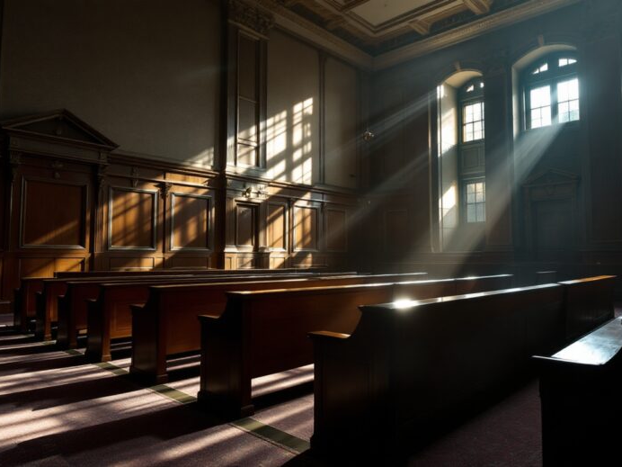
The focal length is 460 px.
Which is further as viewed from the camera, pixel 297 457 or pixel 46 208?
pixel 46 208

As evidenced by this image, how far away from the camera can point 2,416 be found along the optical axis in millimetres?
2764

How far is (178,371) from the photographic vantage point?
151 inches

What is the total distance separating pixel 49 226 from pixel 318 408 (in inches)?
284

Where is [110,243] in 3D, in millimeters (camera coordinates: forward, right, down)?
(8548, -3751, 185)

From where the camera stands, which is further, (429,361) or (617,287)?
(617,287)

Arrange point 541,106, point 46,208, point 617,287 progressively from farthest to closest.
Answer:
point 541,106
point 617,287
point 46,208

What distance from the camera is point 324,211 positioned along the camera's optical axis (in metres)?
12.7

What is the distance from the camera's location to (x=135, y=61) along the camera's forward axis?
29.5 feet

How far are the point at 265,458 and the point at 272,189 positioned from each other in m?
9.45

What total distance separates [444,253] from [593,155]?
161 inches

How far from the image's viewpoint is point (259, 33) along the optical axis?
10938 mm

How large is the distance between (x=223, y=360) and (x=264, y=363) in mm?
269

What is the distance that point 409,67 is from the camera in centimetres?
1353

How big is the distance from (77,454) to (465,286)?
3.91 m

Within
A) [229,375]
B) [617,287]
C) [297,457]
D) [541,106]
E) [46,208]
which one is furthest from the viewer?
[541,106]

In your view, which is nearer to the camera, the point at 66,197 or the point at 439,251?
the point at 66,197

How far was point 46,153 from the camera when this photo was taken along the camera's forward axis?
779 centimetres

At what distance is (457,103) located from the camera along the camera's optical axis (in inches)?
531

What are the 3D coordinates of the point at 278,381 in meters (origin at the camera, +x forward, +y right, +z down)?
(3.57, -0.26, 1.15)

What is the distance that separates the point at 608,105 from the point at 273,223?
7.90 meters

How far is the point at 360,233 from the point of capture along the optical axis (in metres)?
13.8

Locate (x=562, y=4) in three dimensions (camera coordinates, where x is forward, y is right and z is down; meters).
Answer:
(10.66, 5.81, -5.28)
